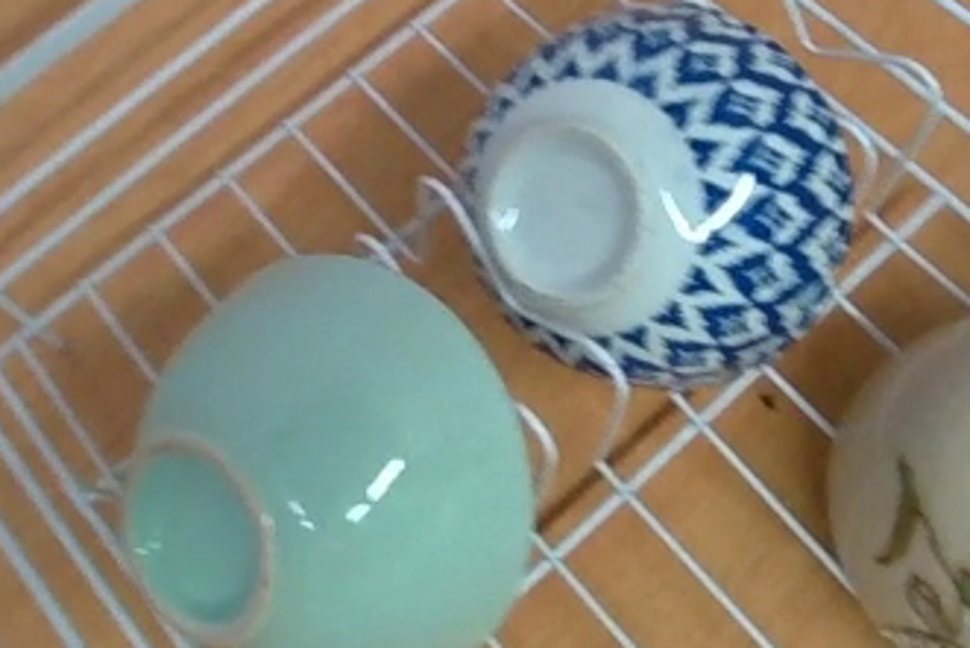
Would the gripper, opening to 0.05 m, be wide enough for the blue patterned bowl @ (657, 165)? Reply YES or NO. NO.
The pale green bowl @ (332, 502) is fixed in place; which horizontal direction should the blue patterned bowl @ (657, 165) be shifted to reach it? left
Up or down in the image: which way must the pale green bowl @ (332, 502) move to reach the blue patterned bowl @ (657, 165)? up
